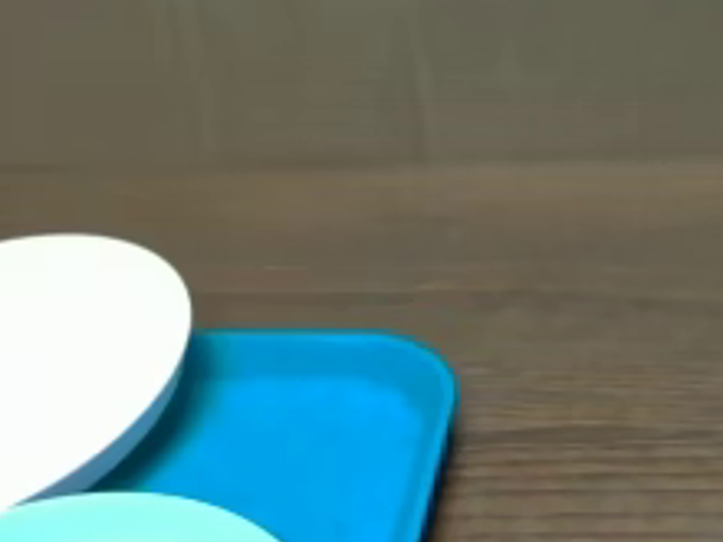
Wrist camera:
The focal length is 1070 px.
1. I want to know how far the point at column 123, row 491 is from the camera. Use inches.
approx. 16.2 inches
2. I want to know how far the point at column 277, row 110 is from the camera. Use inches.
approx. 26.4 inches
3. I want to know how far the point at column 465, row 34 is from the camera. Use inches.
approx. 24.0 inches
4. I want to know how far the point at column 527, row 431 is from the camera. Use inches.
approx. 16.1 inches
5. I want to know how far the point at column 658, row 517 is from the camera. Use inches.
approx. 14.1 inches
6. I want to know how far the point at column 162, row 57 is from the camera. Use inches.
approx. 26.6 inches
